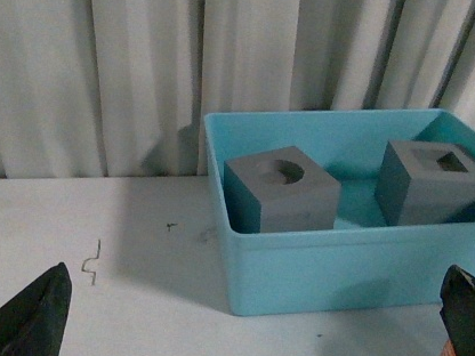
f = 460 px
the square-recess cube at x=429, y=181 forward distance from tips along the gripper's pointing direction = 323 mm
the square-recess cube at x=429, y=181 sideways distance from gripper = 223 mm right
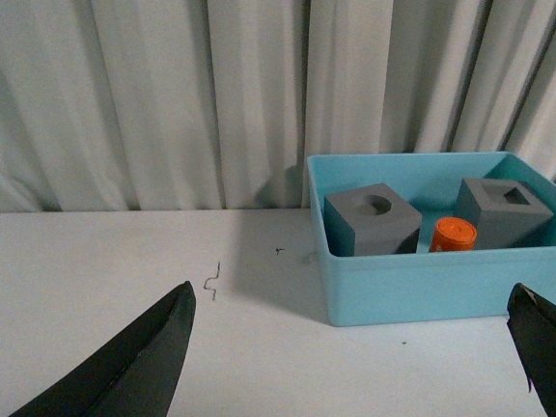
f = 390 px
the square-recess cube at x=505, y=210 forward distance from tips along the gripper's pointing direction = 324 mm
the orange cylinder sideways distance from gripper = 159 mm right
